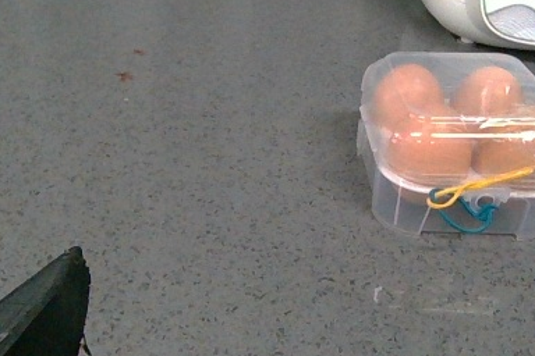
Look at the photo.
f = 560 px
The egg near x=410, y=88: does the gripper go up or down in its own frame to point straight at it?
Down
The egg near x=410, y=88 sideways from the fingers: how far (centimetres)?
Right 6.9 centimetres
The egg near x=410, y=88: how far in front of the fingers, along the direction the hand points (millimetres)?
Around 196 millimetres
